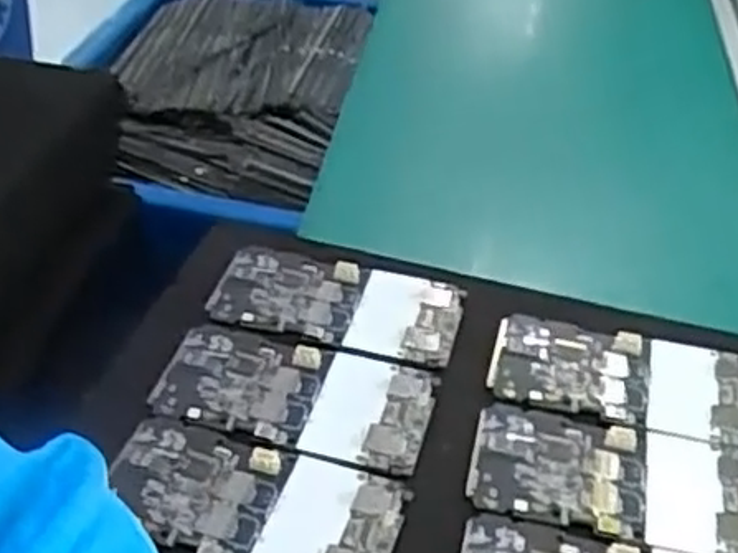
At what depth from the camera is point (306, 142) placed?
86.1 cm

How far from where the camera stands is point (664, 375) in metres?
0.511

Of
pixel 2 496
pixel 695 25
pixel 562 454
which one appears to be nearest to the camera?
pixel 2 496

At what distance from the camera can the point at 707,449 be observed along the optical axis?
47.0 centimetres

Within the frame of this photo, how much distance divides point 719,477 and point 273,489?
20.3 cm

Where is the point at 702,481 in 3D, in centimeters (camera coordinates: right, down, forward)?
(15.2, 9.4, 45.5)

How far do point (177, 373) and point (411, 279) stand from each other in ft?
0.480

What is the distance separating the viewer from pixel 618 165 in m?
1.500

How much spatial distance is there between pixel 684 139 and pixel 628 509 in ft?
3.695

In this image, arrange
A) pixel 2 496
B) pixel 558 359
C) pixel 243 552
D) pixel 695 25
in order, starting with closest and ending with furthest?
pixel 2 496
pixel 243 552
pixel 558 359
pixel 695 25

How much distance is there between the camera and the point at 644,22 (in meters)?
1.350

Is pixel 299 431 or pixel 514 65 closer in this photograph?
pixel 299 431

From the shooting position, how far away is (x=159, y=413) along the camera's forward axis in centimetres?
46.9

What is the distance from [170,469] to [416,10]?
100.6 cm

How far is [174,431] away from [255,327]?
0.082m

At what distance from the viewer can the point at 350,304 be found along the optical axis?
538 millimetres

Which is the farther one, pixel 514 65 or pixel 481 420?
pixel 514 65

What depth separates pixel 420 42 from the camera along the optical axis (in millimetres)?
1371

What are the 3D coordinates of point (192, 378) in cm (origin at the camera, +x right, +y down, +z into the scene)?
(-8.8, 5.1, 48.6)

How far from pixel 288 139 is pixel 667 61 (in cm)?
73.6

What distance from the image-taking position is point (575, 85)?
1425mm

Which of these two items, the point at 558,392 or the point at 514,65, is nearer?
the point at 558,392

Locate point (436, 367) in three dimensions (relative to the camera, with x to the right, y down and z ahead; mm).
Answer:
(35, 47, 509)
